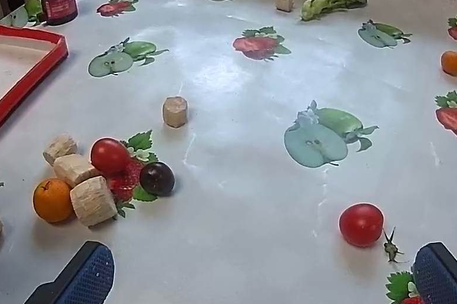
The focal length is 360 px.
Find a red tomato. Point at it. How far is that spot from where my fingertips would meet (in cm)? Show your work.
Where the fingertips would meet: pixel (264, 240), depth: about 12.9 cm
Red tomato: pixel (360, 224), depth: about 25.1 cm
Forward = object depth - fingertip depth = 25.1 - 12.9 = 12.2 cm
Right of the fingertips: about 7.0 cm
Down from the fingertips: about 2.4 cm
Distance = sqrt(forward^2 + right^2 + down^2) = sqrt(12.2^2 + 7.0^2 + 2.4^2) = 14.3 cm
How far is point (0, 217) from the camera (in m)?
0.25
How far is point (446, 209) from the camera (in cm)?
29.0
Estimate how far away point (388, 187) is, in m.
0.30
